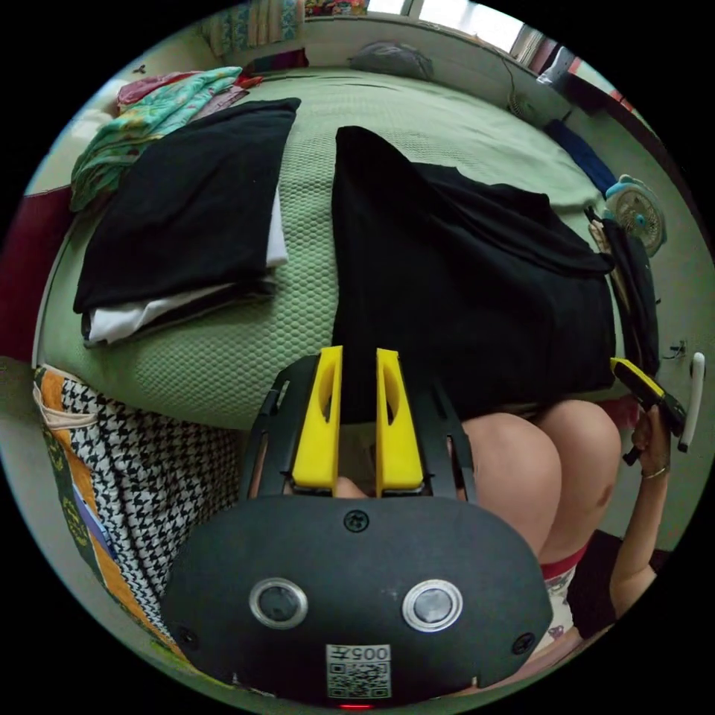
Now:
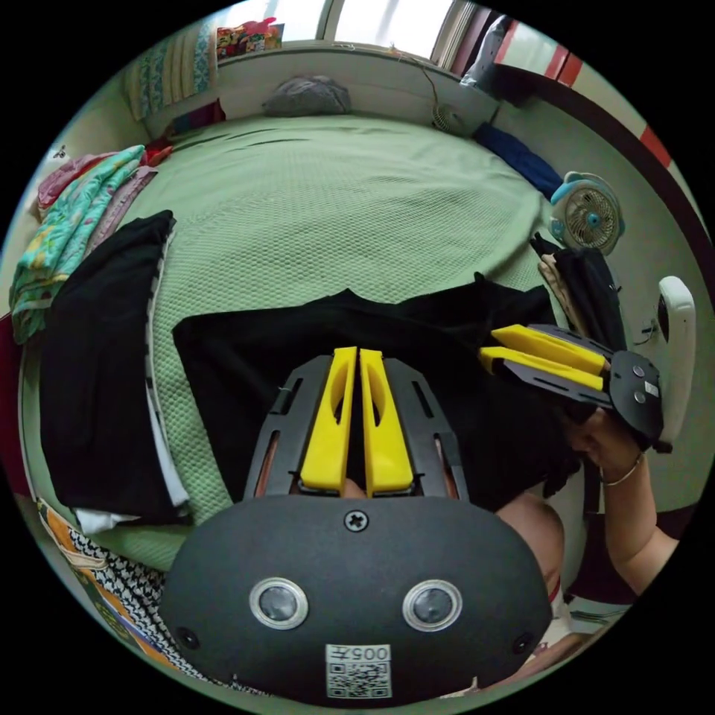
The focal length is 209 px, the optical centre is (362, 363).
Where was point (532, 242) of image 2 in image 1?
[585, 211]
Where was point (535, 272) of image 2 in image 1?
[586, 230]
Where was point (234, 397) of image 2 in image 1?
[364, 197]
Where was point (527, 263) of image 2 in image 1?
[579, 221]
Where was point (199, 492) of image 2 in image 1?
[294, 269]
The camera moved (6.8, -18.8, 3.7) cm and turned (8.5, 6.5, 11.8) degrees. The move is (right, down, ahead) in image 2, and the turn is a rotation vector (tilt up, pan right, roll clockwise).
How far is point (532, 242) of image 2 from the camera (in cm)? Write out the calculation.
Same point in image 1: (585, 211)
Lens distortion: too large to triangulate
Estimated depth: about 35.6 cm
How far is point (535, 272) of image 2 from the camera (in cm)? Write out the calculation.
Same point in image 1: (586, 230)
Lens distortion: too large to triangulate
Estimated depth: about 32.8 cm
